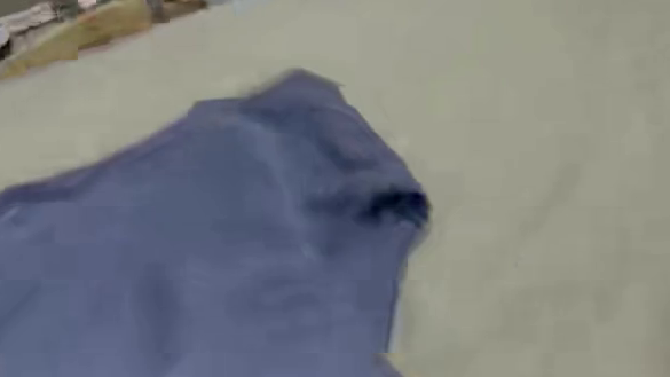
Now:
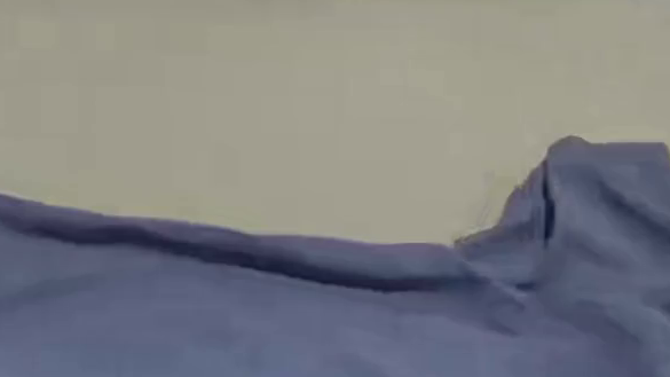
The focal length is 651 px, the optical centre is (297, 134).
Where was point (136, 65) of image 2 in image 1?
out of view
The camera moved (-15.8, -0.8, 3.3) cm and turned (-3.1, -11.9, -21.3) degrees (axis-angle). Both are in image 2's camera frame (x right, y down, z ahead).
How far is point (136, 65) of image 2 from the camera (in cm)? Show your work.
In image 1: out of view, so can't triangulate
Depth ≈ 67.7 cm
